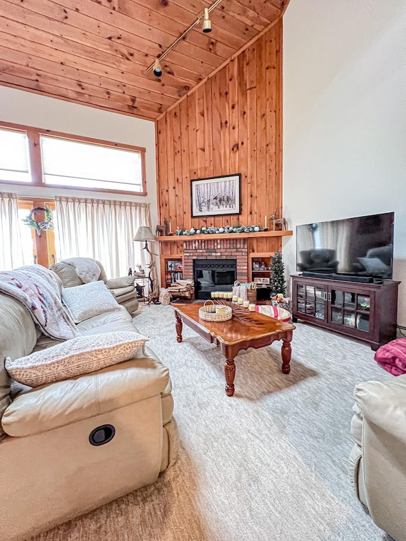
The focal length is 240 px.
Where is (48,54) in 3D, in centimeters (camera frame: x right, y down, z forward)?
(-225, -315, 355)

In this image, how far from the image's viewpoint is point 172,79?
4457mm

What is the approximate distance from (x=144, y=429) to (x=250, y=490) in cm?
59

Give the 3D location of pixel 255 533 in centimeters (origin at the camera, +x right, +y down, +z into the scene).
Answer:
(21, 105, 97)

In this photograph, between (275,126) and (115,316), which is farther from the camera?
(275,126)

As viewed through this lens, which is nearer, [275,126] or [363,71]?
[363,71]

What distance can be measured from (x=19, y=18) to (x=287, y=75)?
3.78m

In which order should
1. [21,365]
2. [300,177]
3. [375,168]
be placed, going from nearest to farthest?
[21,365] → [375,168] → [300,177]

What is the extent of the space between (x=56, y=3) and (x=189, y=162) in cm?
273

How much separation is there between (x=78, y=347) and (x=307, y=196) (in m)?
3.85

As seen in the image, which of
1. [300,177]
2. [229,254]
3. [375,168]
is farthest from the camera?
[229,254]

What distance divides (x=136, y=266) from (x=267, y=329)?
12.2ft

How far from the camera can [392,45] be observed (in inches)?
107

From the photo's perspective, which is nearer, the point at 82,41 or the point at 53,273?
the point at 53,273

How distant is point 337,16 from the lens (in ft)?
10.6

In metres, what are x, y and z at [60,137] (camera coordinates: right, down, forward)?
(-2.49, -2.32, 4.26)

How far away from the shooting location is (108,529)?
38.9 inches

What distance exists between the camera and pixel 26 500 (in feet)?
2.88

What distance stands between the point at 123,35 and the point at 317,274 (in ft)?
14.2

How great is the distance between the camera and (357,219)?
278cm

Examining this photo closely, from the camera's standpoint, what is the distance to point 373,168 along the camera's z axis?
9.73ft

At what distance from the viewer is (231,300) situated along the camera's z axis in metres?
3.06

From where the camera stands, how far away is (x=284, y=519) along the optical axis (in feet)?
3.33
